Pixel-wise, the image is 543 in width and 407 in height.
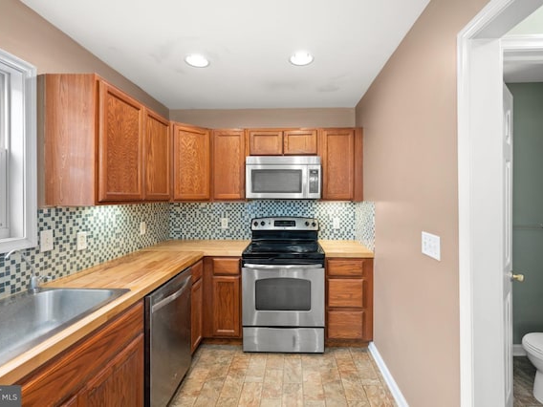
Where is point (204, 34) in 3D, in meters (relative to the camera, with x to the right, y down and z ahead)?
(-0.42, -1.05, 1.89)

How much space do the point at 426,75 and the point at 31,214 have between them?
89.1 inches

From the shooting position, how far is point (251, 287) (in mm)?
2737

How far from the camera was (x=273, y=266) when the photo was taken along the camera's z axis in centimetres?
271

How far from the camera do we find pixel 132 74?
2.46 meters

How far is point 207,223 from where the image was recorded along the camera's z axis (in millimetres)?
3478

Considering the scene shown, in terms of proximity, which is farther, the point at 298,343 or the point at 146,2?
the point at 298,343

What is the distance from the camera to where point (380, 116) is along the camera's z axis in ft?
8.05

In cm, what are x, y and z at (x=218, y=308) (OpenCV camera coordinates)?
(-50, 97, 280)

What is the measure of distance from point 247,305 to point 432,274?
164cm

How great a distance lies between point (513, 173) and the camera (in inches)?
104

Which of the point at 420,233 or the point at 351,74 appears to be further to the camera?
the point at 351,74

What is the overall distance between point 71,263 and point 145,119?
1.13m

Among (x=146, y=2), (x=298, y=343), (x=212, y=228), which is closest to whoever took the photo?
(x=146, y=2)

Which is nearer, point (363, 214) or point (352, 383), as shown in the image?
point (352, 383)

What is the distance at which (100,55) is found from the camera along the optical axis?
213 cm

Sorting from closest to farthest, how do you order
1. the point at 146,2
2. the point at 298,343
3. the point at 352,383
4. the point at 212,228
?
the point at 146,2 < the point at 352,383 < the point at 298,343 < the point at 212,228

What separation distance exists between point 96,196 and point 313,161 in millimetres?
1974

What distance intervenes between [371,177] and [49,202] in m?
2.45

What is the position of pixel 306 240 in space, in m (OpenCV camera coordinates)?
(0.38, 0.40, 3.33)

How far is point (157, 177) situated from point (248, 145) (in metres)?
1.04

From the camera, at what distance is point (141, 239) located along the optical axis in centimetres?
286

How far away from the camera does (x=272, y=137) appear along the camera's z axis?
3172 mm
